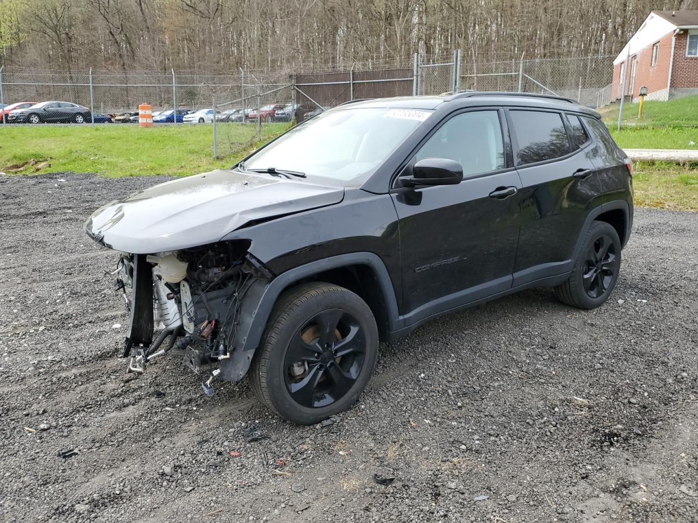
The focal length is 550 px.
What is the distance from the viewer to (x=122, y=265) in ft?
11.5

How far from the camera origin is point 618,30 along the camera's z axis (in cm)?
4572

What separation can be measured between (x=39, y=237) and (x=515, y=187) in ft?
21.1

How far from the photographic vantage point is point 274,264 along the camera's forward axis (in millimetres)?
2861

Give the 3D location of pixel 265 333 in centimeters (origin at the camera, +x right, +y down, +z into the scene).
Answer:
(-44, 39, 296)

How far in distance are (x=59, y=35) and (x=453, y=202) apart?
55781mm

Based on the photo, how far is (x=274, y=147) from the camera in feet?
14.7

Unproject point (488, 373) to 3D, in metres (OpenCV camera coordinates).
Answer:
(0.96, 0.77, 3.80)

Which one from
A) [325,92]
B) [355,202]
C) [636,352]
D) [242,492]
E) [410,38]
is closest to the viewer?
[242,492]

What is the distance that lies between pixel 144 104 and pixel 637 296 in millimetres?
24132

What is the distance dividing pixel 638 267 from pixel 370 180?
4.23m

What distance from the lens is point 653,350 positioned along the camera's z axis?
13.7 ft

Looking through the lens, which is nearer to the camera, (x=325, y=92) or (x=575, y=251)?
(x=575, y=251)

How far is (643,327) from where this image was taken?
4586 millimetres

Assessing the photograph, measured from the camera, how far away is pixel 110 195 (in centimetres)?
1062

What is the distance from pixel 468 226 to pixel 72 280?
414cm

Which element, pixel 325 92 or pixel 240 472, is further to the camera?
pixel 325 92

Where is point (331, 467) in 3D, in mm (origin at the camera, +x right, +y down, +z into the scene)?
(-88, 1054, 2838)

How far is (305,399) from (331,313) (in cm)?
50

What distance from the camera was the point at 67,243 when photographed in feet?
23.5

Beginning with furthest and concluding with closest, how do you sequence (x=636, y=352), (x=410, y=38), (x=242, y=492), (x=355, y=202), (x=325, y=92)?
(x=410, y=38)
(x=325, y=92)
(x=636, y=352)
(x=355, y=202)
(x=242, y=492)

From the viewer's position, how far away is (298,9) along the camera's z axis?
45.6 metres

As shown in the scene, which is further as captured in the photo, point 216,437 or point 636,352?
point 636,352
